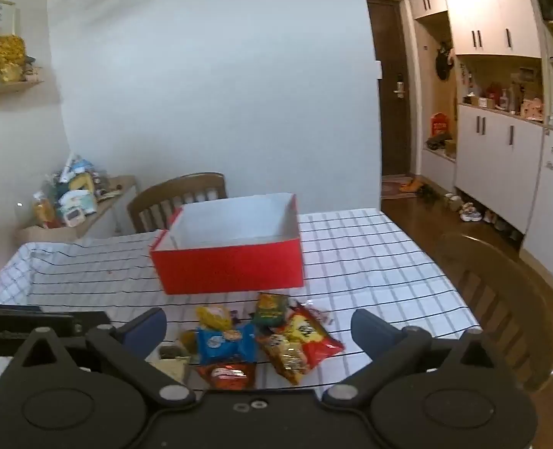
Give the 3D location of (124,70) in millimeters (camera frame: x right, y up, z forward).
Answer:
(-719, 770, 1100)

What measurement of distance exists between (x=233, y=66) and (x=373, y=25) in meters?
2.28

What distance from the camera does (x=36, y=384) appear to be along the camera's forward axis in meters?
0.04

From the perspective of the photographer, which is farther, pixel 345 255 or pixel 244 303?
pixel 345 255

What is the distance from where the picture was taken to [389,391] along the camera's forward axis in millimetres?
53

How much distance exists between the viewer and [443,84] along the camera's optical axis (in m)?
2.50

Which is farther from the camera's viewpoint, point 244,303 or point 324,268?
point 324,268

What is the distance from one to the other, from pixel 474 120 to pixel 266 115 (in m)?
1.86

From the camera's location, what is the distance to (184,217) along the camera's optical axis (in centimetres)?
67.6

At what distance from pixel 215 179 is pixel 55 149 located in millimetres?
866

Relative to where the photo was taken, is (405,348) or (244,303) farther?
(244,303)

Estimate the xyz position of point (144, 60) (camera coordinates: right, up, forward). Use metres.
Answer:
(-0.613, 0.803, 1.097)

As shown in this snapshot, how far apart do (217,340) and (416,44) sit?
3.29 meters

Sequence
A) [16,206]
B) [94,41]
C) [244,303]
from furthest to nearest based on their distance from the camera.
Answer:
[94,41] > [16,206] > [244,303]

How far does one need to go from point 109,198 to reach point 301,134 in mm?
955

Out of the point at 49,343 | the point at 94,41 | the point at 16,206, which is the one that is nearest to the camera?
the point at 49,343

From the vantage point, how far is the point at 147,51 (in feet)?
3.54

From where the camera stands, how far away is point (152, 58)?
3.606 feet

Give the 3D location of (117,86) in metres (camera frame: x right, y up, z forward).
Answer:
(-0.766, 0.699, 1.131)

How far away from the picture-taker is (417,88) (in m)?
2.57

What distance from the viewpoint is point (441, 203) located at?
2490 millimetres

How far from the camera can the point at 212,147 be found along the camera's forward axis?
4.370ft

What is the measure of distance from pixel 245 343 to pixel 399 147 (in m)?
3.22
